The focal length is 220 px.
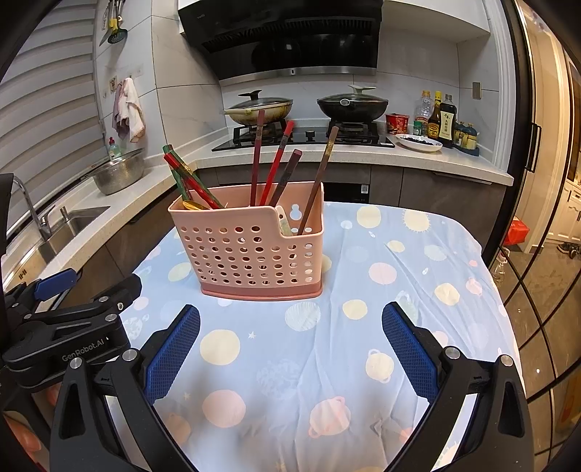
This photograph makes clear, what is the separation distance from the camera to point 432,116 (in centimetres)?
83.4

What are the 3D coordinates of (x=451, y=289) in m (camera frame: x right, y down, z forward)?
(0.252, 0.072, 0.287)

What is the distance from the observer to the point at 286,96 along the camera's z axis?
1096mm

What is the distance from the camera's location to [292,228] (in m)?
0.309

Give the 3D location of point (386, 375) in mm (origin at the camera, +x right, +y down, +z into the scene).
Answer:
(107, 148, 205)

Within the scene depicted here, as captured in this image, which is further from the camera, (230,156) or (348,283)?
(230,156)

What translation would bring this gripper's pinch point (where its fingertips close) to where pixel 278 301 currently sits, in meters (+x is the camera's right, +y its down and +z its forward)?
(-0.020, 0.044, 0.179)

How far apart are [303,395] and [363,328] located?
113mm

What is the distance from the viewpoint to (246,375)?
221 mm

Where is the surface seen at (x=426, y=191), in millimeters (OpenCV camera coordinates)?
(498, -194, 715)

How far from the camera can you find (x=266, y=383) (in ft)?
0.698

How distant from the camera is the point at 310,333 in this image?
263 millimetres

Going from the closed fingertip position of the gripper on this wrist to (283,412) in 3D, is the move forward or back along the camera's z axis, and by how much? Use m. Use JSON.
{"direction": "forward", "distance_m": 0.055}

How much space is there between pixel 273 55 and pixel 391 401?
135.3 centimetres

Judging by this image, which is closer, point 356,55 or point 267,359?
point 267,359

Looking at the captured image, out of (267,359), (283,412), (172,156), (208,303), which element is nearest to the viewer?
(283,412)

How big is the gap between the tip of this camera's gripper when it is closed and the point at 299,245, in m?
0.132

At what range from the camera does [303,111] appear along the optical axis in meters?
1.136

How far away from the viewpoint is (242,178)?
840 mm

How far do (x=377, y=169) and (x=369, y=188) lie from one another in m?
0.081

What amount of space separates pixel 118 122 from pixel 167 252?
819 millimetres

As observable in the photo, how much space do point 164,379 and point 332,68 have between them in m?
1.314

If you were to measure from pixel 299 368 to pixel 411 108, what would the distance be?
1353 millimetres

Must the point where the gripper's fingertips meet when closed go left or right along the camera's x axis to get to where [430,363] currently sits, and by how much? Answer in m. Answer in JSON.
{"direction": "right", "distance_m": 0.050}

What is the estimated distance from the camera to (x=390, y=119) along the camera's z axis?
94.2 centimetres

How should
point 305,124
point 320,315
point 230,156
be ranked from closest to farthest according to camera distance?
1. point 320,315
2. point 230,156
3. point 305,124

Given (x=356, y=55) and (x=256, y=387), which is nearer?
(x=256, y=387)
